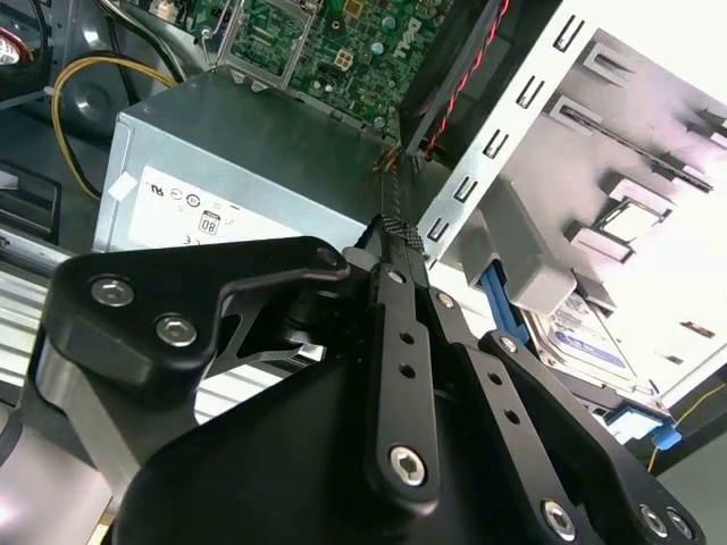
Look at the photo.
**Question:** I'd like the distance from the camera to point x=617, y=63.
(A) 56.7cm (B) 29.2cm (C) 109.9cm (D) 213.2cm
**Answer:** (B) 29.2cm

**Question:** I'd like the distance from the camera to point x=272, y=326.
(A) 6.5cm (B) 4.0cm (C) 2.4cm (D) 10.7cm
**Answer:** (D) 10.7cm

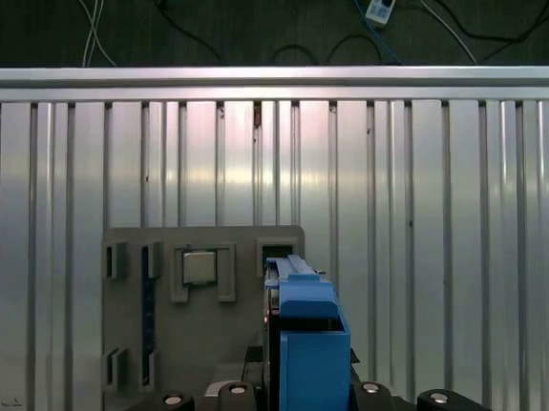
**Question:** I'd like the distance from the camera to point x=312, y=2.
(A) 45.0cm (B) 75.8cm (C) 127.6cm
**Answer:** (C) 127.6cm

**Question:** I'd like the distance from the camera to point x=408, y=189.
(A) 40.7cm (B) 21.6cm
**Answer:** (A) 40.7cm

